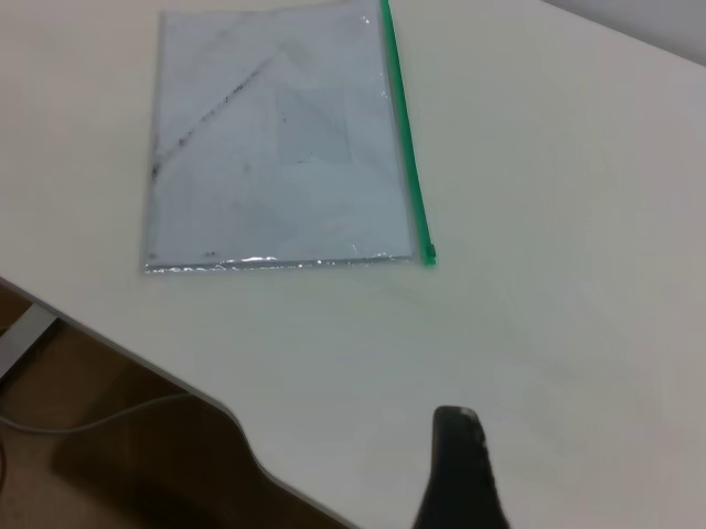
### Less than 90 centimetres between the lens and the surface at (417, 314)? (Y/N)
Y

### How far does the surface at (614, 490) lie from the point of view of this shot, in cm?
~46.9 centimetres

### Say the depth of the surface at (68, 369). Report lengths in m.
~1.325 metres

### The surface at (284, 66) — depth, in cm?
~66.5 centimetres

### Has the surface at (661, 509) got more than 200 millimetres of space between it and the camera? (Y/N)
Y

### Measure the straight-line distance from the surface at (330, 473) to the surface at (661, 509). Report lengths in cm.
~22.8 centimetres

